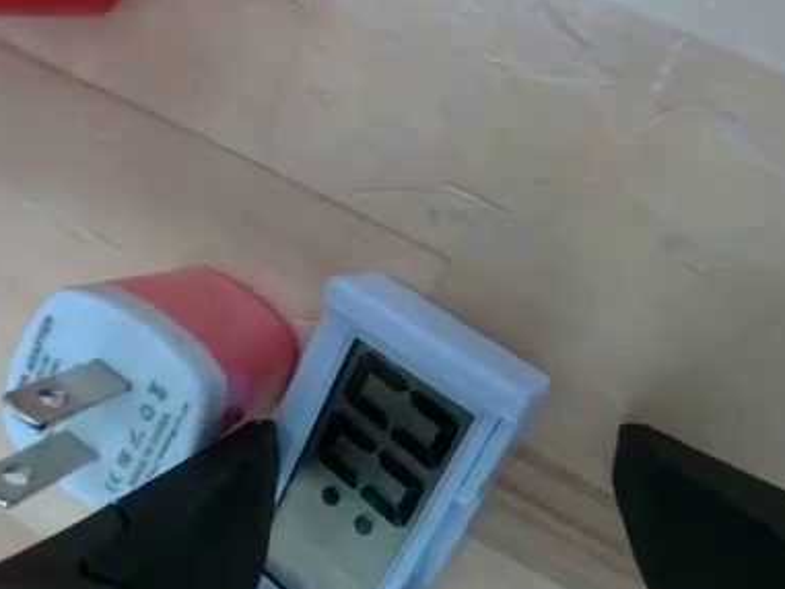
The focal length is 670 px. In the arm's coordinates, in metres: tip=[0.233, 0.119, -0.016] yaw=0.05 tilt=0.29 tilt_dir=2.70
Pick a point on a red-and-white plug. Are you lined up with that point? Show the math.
Red-and-white plug: pixel (159, 353)
Spot straight below the gripper: (449, 451)
Gap right in the image ≈ -0.034 m
Gap up in the image ≈ 0.021 m
Image right, in the arm's axes = (cos(yaw), sin(yaw)) = (cos(0.05), sin(0.05)) = (0.999, 0.050)
Image up, in the arm's axes = (-sin(yaw), cos(yaw)) = (-0.050, 0.999)
Move = gap right × image right + gap up × image up = -0.034 × (0.999, 0.050) + 0.021 × (-0.050, 0.999) = (-0.035, 0.019) m
New position = tip + move = (0.233, 0.119) + (-0.035, 0.019) = (0.198, 0.138) m
Distance to move = √((-0.035)² + 0.019²) = 0.040 m
Lined up (within 0.02 m)? 0.040 ≥ 0.02, so no
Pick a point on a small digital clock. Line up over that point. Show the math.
Small digital clock: pixel (415, 396)
Spot straight below the gripper: (449, 451)
Gap right in the image ≈ -0.003 m
Gap up in the image ≈ 0.012 m
Image right, in the arm's axes = (cos(yaw), sin(yaw)) = (cos(0.05), sin(0.05)) = (0.999, 0.050)
Image up, in the arm's axes = (-sin(yaw), cos(yaw)) = (-0.050, 0.999)
Move = gap right × image right + gap up × image up = -0.003 × (0.999, 0.050) + 0.012 × (-0.050, 0.999) = (-0.004, 0.012) m
New position = tip + move = (0.233, 0.119) + (-0.004, 0.012) = (0.229, 0.131) m
Distance to move = √((-0.004)² + 0.012²) = 0.013 m
Lined up before moving (within 0.02 m)? 0.013 < 0.02, so yes
